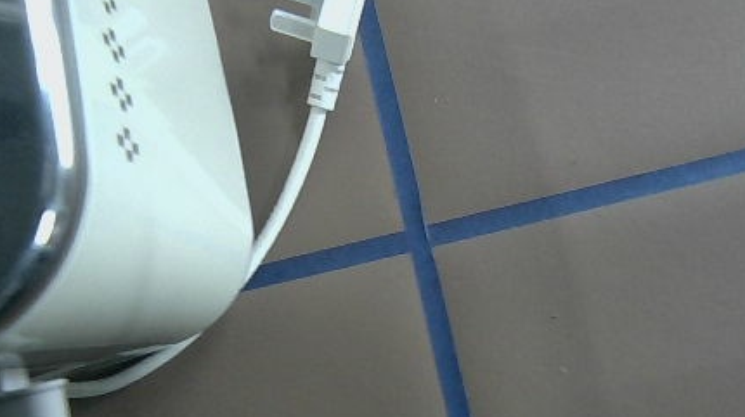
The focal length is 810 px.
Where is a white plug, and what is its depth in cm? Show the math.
Pixel: (336, 6)
Edge pixels: (271, 27), (352, 47)
Size in pixels = √((352 − 271)² + (47 − 27)²) = 83 px
Actual size ≈ 3.6 cm
Depth = focal length × actual size ÷ size in pixels = 810 × 3.6 ÷ 83 = 35.1 cm
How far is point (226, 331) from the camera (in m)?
0.347
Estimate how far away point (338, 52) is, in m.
0.328
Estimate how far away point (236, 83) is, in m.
0.353
